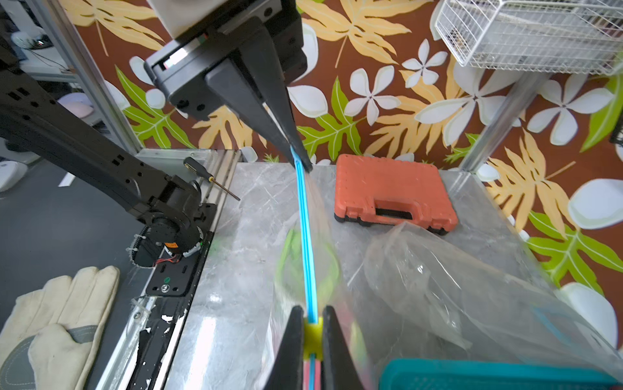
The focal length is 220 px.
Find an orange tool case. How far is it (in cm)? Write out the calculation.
Position in the image: (388, 191)
Opposite edges: (335, 187), (449, 200)
Size in the image = √((449 - 335)² + (200 - 187)²) = 115 px
True size ≈ 26.7 cm
Distance = focal length × true size / size in the image = 220 × 26.7 / 115 = 51.1 cm
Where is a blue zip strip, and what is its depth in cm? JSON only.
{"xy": [314, 307], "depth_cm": 9.0}
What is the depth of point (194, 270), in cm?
42.4
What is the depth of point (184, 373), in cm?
32.8
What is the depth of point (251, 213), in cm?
52.5
